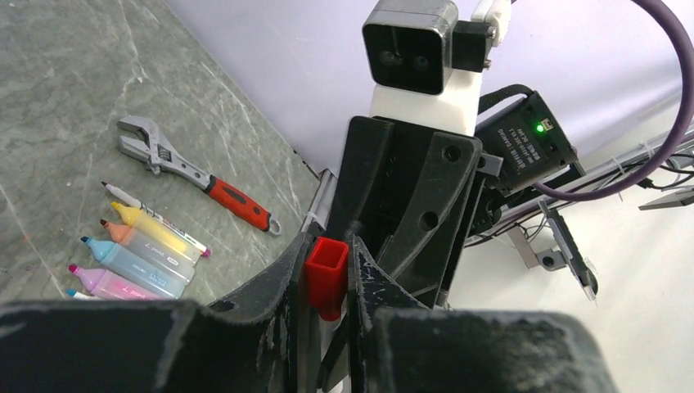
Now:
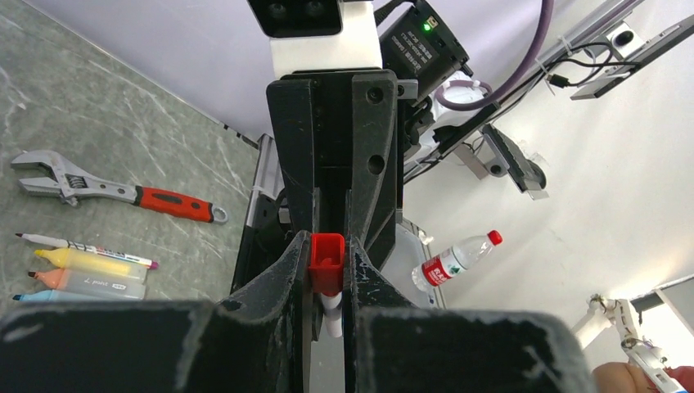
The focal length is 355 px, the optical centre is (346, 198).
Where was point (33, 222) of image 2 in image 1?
[118, 176]
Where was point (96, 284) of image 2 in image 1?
[154, 252]
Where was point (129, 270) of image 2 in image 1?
[185, 249]
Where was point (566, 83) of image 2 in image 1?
[650, 184]
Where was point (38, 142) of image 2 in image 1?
[143, 111]
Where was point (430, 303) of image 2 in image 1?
hidden
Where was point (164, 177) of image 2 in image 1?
[234, 176]
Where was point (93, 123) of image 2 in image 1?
[190, 111]
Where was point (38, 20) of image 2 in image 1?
[172, 20]
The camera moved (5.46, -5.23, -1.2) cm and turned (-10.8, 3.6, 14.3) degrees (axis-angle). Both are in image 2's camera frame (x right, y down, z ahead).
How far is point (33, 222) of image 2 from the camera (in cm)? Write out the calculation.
In image 1: (118, 176)
Lens distortion: small
With the camera's turn undone = (118, 176) rotated by (10.8, -3.6, -14.3) degrees = (75, 170)
Disparity in y = 170 - 222 = -52 px
Pixels from centre = 170 - 198 = -28 px
Depth = (focal length * move down - pixels from centre * move ahead) / disparity = (355 * (-5.23) - (-28) * (-1.2)) / (-52) = (-1856.65 - 33.6) / (-52) = -1890.25 / (-52) = 36.4 cm
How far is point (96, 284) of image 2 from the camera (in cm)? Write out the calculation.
In image 1: (154, 252)
Lens distortion: small
With the camera's turn undone = (154, 252) rotated by (10.8, -3.6, -14.3) degrees = (141, 235)
Disparity in y = 235 - 284 = -49 px
Pixels from centre = 235 - 198 = 37 px
Depth = (focal length * move down - pixels from centre * move ahead) / disparity = (355 * (-5.23) - 37 * (-1.2)) / (-49) = (-1856.65 - (-44.4)) / (-49) = -1812.25 / (-49) = 37.0 cm
